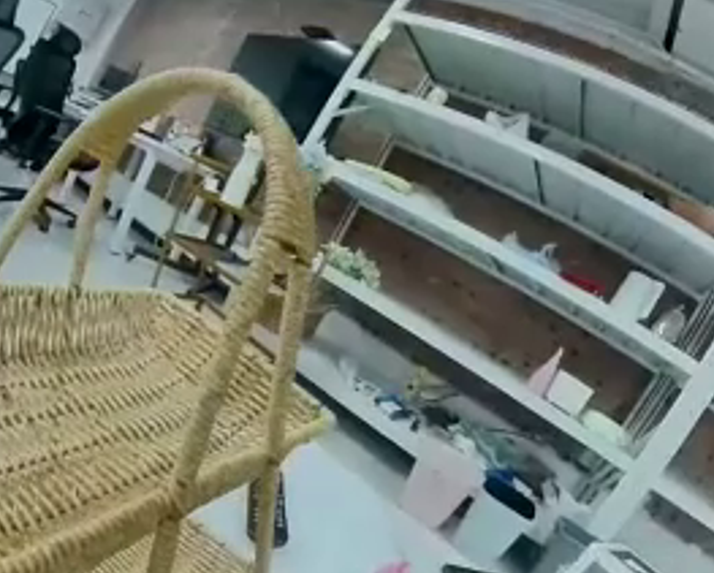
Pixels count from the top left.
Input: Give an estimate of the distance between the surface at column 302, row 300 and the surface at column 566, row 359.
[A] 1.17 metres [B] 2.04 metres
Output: B
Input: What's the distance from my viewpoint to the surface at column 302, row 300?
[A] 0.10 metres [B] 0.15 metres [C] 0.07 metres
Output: B
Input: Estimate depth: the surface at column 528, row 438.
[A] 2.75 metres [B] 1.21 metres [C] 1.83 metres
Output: C
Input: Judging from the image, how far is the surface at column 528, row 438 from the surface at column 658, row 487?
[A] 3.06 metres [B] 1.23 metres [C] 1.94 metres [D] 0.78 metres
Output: D
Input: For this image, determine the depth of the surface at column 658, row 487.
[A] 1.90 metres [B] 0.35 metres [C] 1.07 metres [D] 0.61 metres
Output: C
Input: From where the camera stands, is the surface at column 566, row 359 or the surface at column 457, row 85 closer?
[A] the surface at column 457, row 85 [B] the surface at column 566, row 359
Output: B
